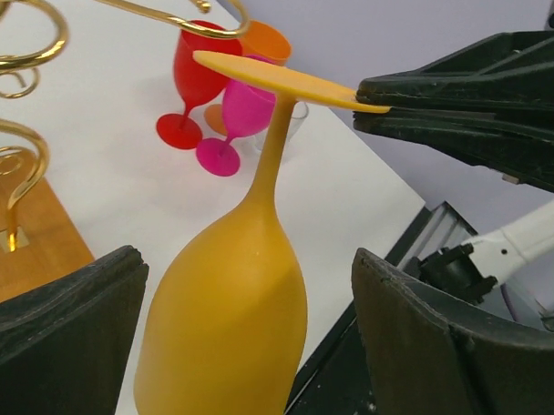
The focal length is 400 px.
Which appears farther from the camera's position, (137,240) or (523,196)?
(523,196)

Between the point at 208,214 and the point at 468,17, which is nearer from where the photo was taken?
the point at 208,214

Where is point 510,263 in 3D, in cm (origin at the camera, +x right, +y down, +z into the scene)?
(28.0, 6.7, 48.5)

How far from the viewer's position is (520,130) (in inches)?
5.34

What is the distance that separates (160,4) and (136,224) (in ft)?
1.73

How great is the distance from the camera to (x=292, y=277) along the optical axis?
0.17 meters

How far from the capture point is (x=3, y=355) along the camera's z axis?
6.6 cm

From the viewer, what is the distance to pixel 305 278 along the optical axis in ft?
1.85

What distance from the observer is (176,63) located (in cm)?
50.2

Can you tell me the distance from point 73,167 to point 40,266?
15.1 cm

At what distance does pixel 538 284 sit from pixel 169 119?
76.3 cm

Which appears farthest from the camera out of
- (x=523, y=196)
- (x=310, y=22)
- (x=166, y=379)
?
(x=310, y=22)

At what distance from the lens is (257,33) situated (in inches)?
22.57

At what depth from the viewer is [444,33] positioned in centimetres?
70.6

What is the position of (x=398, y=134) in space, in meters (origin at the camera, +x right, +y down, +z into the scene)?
(0.045, -0.027, 0.148)

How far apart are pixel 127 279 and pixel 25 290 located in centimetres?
31.7

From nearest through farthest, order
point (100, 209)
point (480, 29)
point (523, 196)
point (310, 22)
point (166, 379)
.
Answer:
point (166, 379)
point (100, 209)
point (480, 29)
point (523, 196)
point (310, 22)

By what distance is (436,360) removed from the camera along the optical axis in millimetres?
76

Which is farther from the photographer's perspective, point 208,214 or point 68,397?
point 208,214

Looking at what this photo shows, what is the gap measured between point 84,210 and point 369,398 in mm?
422

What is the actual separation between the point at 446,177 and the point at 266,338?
0.75 m

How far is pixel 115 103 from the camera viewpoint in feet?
1.91

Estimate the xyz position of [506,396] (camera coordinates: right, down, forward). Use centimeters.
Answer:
(3.2, 2.6, 5.5)
